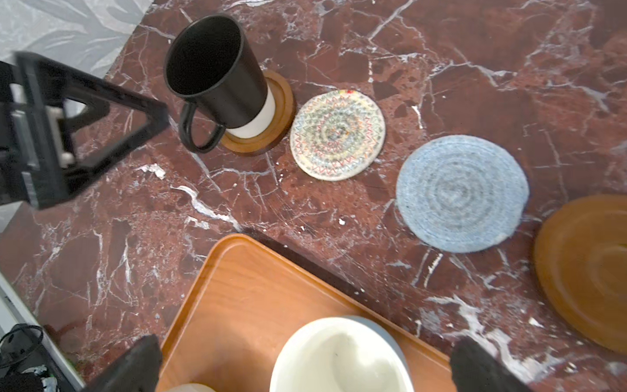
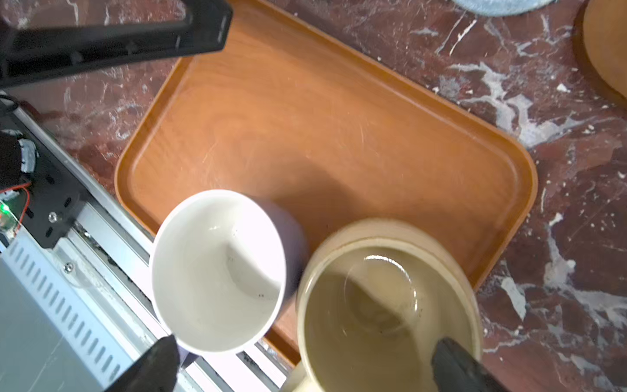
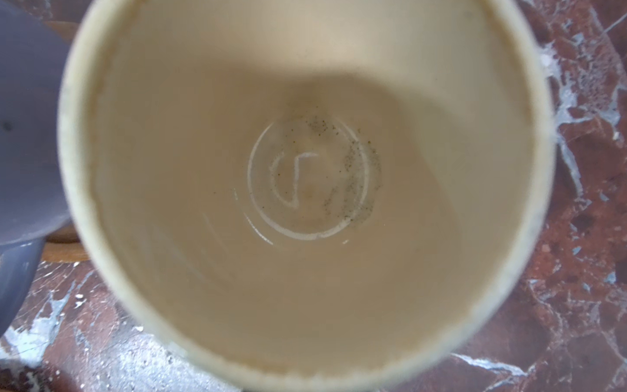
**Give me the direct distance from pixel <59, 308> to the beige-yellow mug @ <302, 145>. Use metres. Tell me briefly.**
0.153 metres

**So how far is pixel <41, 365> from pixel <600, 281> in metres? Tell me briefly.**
About 0.303 metres, straight-line.

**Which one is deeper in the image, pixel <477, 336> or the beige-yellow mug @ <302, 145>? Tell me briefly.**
It would be pixel <477, 336>.

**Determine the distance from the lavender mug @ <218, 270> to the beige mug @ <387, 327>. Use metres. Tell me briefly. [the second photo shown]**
That's roughly 0.134 metres.

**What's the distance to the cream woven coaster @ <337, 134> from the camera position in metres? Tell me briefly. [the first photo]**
Close to 0.327 metres.

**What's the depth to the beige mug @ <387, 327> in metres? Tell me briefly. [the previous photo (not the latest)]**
It's roughly 0.219 metres from the lens.

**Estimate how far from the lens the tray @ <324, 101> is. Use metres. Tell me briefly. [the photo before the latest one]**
It's about 0.252 metres away.

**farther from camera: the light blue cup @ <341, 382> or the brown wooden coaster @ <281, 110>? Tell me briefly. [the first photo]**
The brown wooden coaster is farther.

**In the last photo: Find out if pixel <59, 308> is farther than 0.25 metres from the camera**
no

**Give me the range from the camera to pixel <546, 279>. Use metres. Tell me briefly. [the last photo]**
Maybe 0.165 metres.

